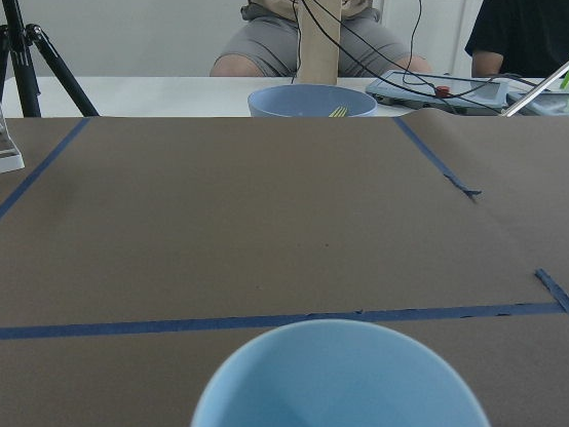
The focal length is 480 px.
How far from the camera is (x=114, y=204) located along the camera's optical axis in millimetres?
411

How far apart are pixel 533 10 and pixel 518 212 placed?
141.1cm

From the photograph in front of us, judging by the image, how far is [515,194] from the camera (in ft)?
1.447

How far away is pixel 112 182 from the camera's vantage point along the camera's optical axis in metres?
0.450

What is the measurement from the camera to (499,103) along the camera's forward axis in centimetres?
98.9

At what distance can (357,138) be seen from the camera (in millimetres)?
570

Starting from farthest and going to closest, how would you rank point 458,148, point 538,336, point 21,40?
1. point 21,40
2. point 458,148
3. point 538,336

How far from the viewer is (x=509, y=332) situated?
277 mm

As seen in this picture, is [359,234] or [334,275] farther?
[359,234]

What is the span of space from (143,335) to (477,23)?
1659 millimetres

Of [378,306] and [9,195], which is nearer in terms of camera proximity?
[378,306]

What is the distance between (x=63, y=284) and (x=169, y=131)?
300 millimetres

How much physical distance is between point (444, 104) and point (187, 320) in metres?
0.868

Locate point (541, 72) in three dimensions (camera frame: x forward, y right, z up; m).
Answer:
(1.552, 0.841, 0.462)

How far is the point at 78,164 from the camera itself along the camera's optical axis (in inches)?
19.09

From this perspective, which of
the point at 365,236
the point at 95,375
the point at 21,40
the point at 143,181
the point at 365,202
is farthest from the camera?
the point at 21,40

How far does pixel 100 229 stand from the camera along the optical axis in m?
0.375

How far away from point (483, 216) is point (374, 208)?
92 mm

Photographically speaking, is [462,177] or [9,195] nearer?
[9,195]

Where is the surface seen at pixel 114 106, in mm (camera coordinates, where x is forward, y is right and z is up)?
(1020, -357, 225)

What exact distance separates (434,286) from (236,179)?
223mm

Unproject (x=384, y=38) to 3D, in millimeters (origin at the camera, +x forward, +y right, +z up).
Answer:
(1425, 297, 519)

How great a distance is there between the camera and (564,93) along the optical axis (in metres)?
1.065
